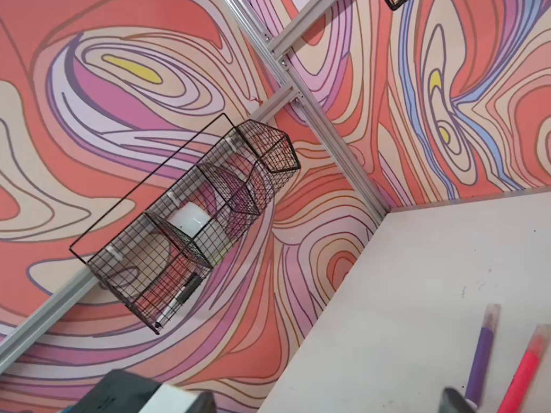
1. Would moving the gripper right in the camera's view bring it closer to the purple pen at pixel x=477, y=375?
a: yes b: no
a
2. Should a centred tool travel away from or towards the right side of the frame to grab the purple pen at pixel x=477, y=375?
a: towards b: away from
a
